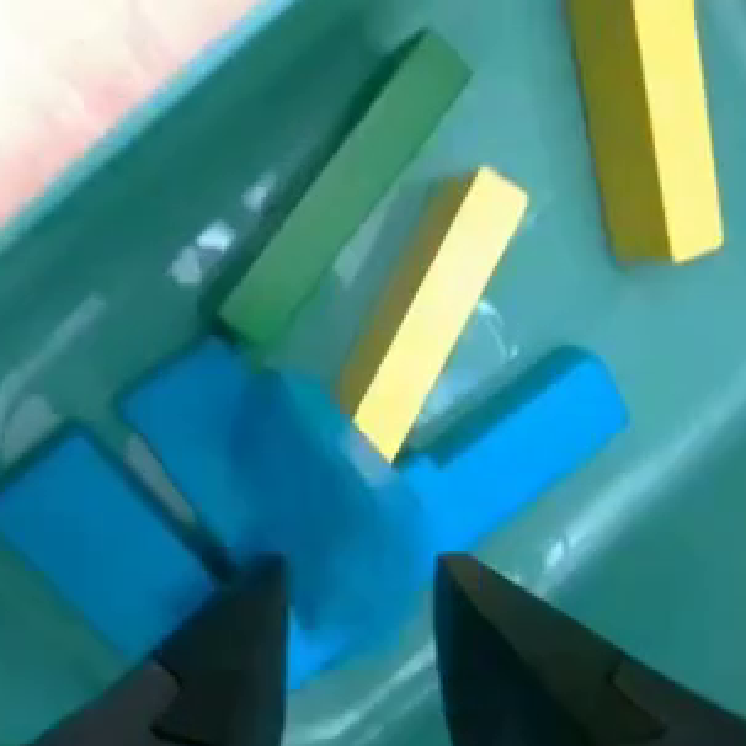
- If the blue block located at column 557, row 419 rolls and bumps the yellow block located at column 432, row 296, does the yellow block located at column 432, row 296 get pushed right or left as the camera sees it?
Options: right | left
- left
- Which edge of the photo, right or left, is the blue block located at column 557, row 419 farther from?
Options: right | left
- left
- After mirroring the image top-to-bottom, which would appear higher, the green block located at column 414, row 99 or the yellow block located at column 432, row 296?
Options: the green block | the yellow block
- the yellow block
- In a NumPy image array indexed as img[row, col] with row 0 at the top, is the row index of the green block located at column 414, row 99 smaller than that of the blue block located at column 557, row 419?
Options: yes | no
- yes
